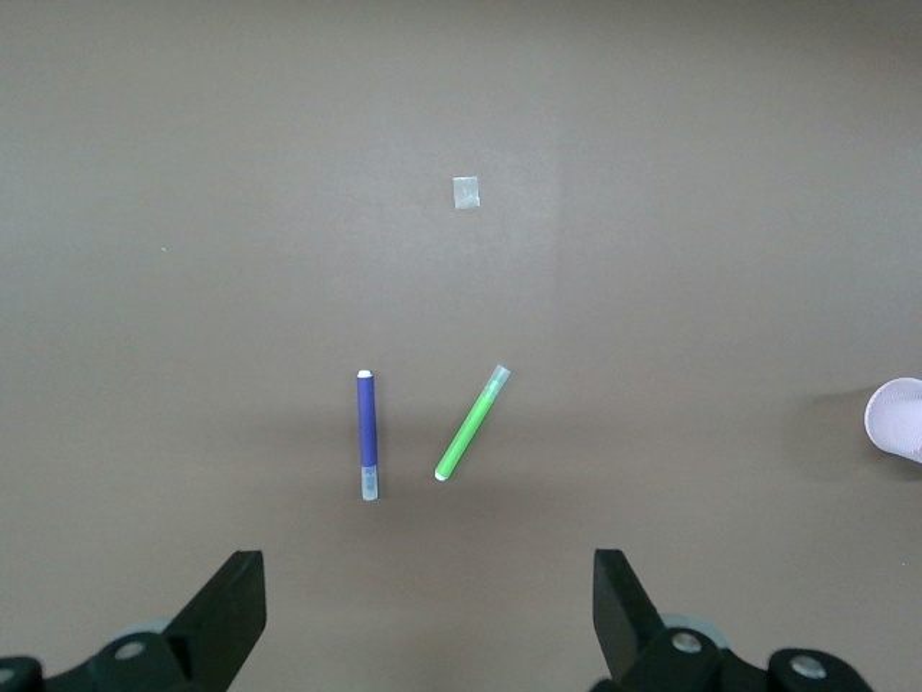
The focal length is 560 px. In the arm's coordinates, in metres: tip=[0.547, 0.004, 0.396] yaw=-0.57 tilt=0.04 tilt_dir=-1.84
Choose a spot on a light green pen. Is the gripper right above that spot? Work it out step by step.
Light green pen: pixel (481, 407)
Going straight down, the gripper lands at: (451, 367)
Error right in the picture ≈ 0.028 m
Error up in the picture ≈ -0.039 m
Picture right, in the arm's axes = (cos(yaw), sin(yaw)) = (cos(-0.57), sin(-0.57)) = (0.842, -0.540)
Picture up, in the arm's axes = (-sin(yaw), cos(yaw)) = (0.540, 0.842)
Move = error right × picture right + error up × picture up = 0.028 × (0.842, -0.540) + (-0.039) × (0.540, 0.842) = (0.003, -0.048) m
New position = tip + move = (0.547, 0.004) + (0.003, -0.048) = (0.550, -0.044) m
Distance to move = √(0.003² + (-0.048)²) = 0.048 m
Lined up (within 0.02 m)? 0.048 ≥ 0.02, so no
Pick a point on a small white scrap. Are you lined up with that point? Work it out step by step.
Small white scrap: pixel (466, 186)
Going straight down, the gripper lands at: (451, 367)
Error right in the picture ≈ 0.017 m
Error up in the picture ≈ 0.171 m
Picture right, in the arm's axes = (cos(yaw), sin(yaw)) = (cos(-0.57), sin(-0.57)) = (0.842, -0.540)
Picture up, in the arm's axes = (-sin(yaw), cos(yaw)) = (0.540, 0.842)
Move = error right × picture right + error up × picture up = 0.017 × (0.842, -0.540) + 0.171 × (0.540, 0.842) = (0.107, 0.135) m
New position = tip + move = (0.547, 0.004) + (0.107, 0.135) = (0.654, 0.139) m
Distance to move = √(0.107² + 0.135²) = 0.172 m
Lined up (within 0.02 m)? 0.172 ≥ 0.02, so no
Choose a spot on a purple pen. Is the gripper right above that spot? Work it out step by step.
Purple pen: pixel (366, 381)
Going straight down, the gripper lands at: (451, 367)
Error right in the picture ≈ -0.082 m
Error up in the picture ≈ -0.010 m
Picture right, in the arm's axes = (cos(yaw), sin(yaw)) = (cos(-0.57), sin(-0.57)) = (0.842, -0.540)
Picture up, in the arm's axes = (-sin(yaw), cos(yaw)) = (0.540, 0.842)
Move = error right × picture right + error up × picture up = -0.082 × (0.842, -0.540) + (-0.010) × (0.540, 0.842) = (-0.074, 0.036) m
New position = tip + move = (0.547, 0.004) + (-0.074, 0.036) = (0.473, 0.040) m
Distance to move = √((-0.074)² + 0.036²) = 0.082 m
Lined up (within 0.02 m)? 0.082 ≥ 0.02, so no
